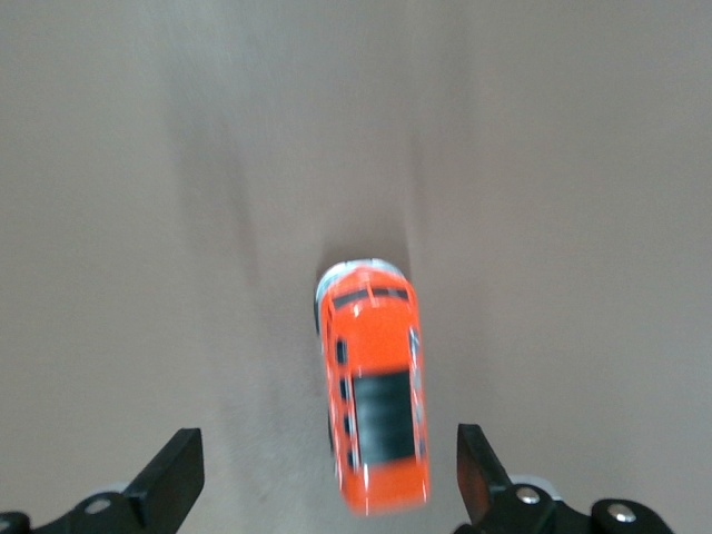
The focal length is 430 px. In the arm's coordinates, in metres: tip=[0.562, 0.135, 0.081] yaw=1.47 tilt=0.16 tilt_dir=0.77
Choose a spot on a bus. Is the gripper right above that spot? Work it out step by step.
Bus: at (376, 406)
Spot straight below the gripper: (327, 387)
Error right in the image ≈ 0.022 m
Error up in the image ≈ -0.006 m
Image right, in the arm's axes = (cos(yaw), sin(yaw)) = (cos(1.47), sin(1.47)) = (0.101, 0.995)
Image up, in the arm's axes = (-sin(yaw), cos(yaw)) = (-0.995, 0.101)
Move = error right · image right + error up · image up = 0.022 · (0.101, 0.995) + (-0.006) · (-0.995, 0.101) = (0.008, 0.021) m
Target = tip + move = (0.562, 0.135) + (0.008, 0.021) = (0.570, 0.156) m
Length of the move = √(0.008² + 0.021²) = 0.022 m
Lined up (within 0.02 m)? 0.022 ≥ 0.02, so no
